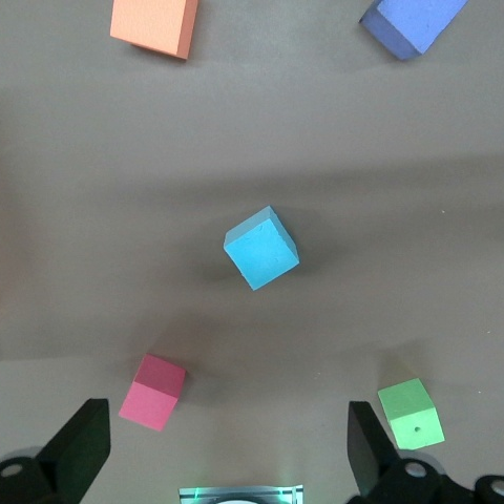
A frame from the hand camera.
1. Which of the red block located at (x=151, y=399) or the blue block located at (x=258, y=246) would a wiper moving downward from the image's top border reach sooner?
The blue block
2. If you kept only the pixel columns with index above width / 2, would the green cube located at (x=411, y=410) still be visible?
Yes
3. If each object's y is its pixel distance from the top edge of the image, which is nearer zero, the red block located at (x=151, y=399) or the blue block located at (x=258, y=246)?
The blue block
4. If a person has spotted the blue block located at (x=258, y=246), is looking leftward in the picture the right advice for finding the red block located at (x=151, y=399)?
Yes
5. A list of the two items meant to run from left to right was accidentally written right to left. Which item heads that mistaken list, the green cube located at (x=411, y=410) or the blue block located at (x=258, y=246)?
The green cube
